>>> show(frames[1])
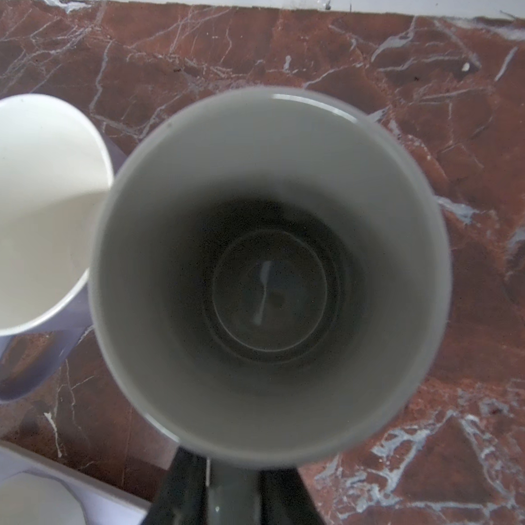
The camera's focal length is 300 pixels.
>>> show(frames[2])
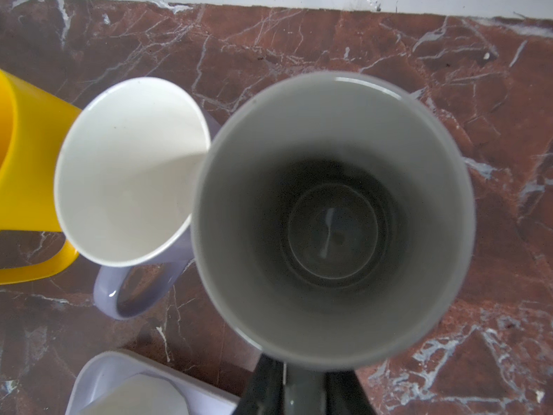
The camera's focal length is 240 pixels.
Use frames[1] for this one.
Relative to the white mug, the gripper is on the right.
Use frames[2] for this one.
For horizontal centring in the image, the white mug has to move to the right.
